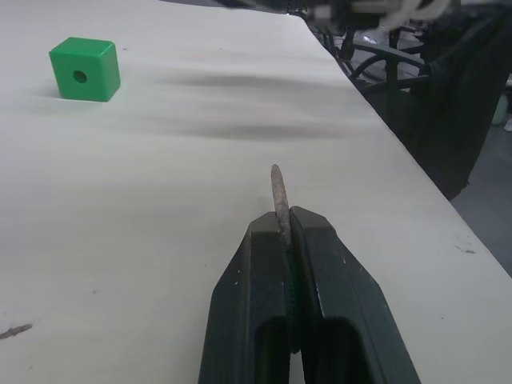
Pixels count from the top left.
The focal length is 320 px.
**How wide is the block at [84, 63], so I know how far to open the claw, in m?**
0.038 meters

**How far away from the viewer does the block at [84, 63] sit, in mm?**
183 millimeters

